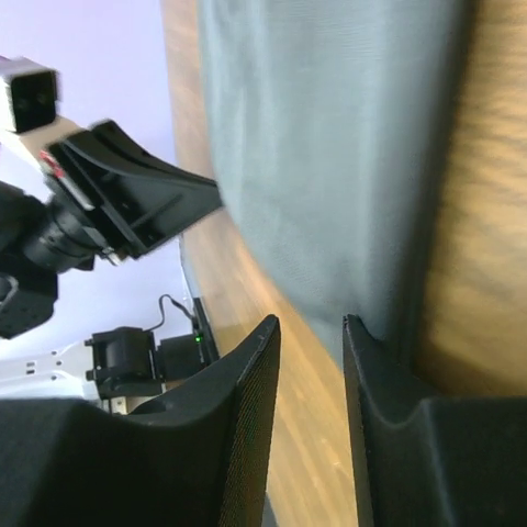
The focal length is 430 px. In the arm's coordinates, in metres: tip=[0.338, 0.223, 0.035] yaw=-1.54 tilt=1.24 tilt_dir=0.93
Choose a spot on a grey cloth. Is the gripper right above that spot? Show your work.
Grey cloth: at (329, 92)
Spot straight below the gripper: (362, 313)
Error right in the picture ≈ -0.003 m
Error up in the picture ≈ 0.076 m
Picture right, in the arm's axes = (cos(yaw), sin(yaw)) = (cos(-1.54), sin(-1.54)) = (0.031, -1.000)
Picture up, in the arm's axes = (-sin(yaw), cos(yaw)) = (1.000, 0.031)
Move = error right × picture right + error up × picture up = -0.003 × (0.031, -1.000) + 0.076 × (1.000, 0.031) = (0.076, 0.005) m
Goal = tip + move = (0.338, 0.223) + (0.076, 0.005) = (0.414, 0.228) m
Length of the move = √(0.076² + 0.005²) = 0.076 m
Lined up (within 0.02 m)? 0.076 ≥ 0.02, so no
